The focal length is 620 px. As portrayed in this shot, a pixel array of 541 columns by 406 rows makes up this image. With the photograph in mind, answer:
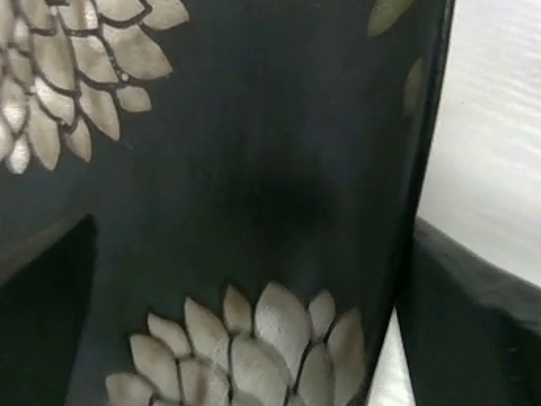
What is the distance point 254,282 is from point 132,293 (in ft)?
0.134

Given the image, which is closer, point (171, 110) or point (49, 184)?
point (171, 110)

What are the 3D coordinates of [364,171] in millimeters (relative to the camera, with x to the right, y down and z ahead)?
(21, -7, 140)

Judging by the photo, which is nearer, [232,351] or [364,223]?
[364,223]

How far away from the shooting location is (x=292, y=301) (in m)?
0.154

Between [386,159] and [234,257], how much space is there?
4.8 centimetres

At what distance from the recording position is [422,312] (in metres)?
0.121

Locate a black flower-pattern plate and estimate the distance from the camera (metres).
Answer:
(72, 2), 0.166 metres

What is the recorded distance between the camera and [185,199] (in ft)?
0.540

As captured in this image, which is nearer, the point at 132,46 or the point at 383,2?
the point at 383,2

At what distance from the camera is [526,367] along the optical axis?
7.4 cm

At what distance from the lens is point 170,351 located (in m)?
0.175

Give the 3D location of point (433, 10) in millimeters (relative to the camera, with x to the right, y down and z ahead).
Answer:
(35, -41, 129)

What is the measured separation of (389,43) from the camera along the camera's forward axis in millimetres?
132

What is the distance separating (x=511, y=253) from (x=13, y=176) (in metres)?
0.147

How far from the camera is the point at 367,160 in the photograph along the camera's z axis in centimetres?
13.9

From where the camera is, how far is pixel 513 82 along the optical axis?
0.494 ft
